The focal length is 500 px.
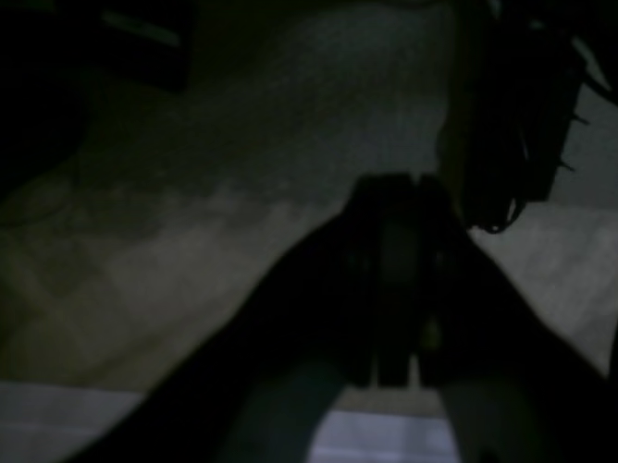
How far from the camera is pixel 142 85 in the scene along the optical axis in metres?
0.750

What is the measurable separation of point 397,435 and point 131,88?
87.5 centimetres

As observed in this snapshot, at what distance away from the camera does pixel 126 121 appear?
0.789 m

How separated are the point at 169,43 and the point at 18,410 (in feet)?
3.020

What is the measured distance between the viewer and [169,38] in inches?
25.88

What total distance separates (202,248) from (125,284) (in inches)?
7.52

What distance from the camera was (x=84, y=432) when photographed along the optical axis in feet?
3.768

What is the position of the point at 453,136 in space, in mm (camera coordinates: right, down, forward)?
(208, -137, 699)

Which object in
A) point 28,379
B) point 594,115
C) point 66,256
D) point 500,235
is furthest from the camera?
point 28,379

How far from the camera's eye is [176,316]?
1.033 metres

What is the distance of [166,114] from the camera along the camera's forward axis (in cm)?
77.0

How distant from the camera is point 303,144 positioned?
757 millimetres

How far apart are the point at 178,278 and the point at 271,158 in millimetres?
327

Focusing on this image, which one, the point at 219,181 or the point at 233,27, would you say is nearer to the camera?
the point at 233,27

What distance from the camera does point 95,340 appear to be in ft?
3.656

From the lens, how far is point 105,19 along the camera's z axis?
65.1 cm

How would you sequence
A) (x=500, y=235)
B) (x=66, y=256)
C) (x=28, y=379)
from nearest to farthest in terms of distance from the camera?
(x=500, y=235) → (x=66, y=256) → (x=28, y=379)

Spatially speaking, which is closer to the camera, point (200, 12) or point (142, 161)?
point (200, 12)

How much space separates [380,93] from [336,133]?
8.9 cm

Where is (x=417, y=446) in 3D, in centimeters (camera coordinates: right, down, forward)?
(24.6, 48.7, 110.3)

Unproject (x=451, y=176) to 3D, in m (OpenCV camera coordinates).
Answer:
(0.216, -0.083, 0.738)

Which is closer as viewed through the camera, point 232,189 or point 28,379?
point 232,189

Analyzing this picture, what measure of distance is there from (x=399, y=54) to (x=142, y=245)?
55.9cm
